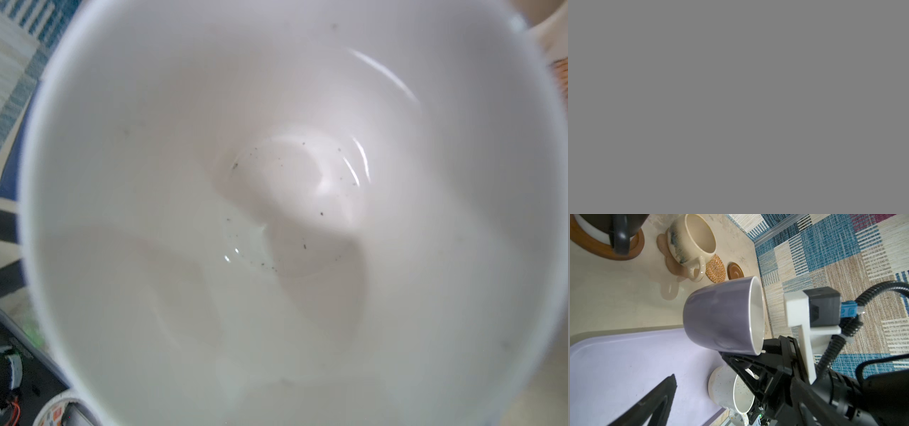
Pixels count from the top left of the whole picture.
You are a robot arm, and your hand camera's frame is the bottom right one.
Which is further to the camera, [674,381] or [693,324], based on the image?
[693,324]

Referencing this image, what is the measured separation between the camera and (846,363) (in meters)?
0.543

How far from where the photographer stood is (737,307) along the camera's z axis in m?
0.115

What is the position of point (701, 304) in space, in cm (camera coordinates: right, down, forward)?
(-3.7, -1.3, 13.8)

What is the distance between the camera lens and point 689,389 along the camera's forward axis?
0.269m

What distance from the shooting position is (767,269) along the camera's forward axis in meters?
0.772

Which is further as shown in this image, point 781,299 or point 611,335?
point 781,299

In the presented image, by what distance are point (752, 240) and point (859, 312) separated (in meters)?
0.814

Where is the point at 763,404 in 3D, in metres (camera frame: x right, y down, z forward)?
(0.040, 0.108, 0.155)

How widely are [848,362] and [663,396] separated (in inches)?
29.49

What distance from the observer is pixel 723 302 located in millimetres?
123

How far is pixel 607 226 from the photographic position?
6.48 inches

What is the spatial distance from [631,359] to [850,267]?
2.663 feet

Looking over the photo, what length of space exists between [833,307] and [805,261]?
25.99 inches

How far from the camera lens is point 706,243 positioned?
0.304m

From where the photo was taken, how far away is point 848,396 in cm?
13.1

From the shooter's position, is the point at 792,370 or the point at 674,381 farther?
the point at 792,370
